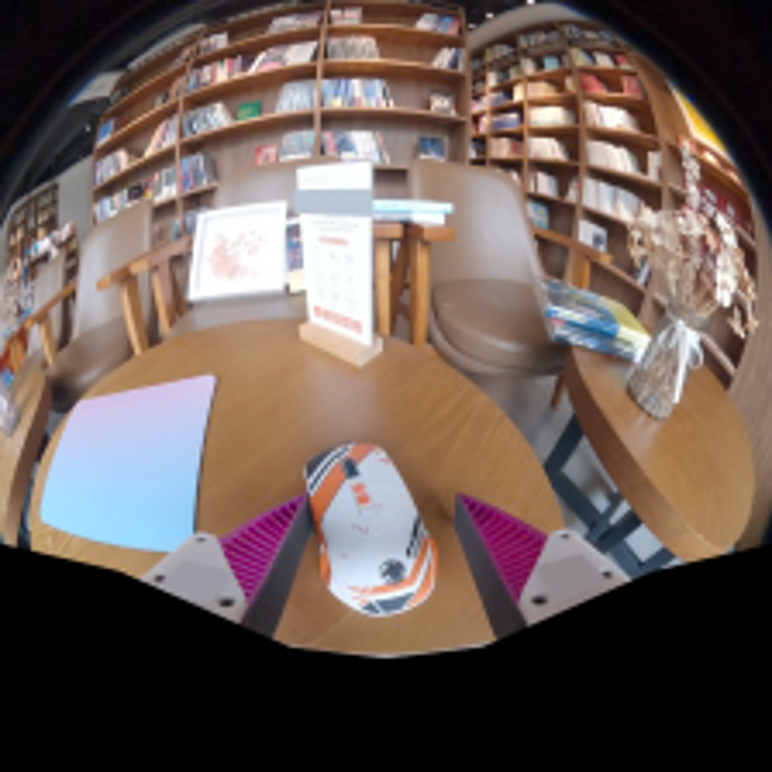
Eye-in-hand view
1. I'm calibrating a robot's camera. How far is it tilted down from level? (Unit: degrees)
40
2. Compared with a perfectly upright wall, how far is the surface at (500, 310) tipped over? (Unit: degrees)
89
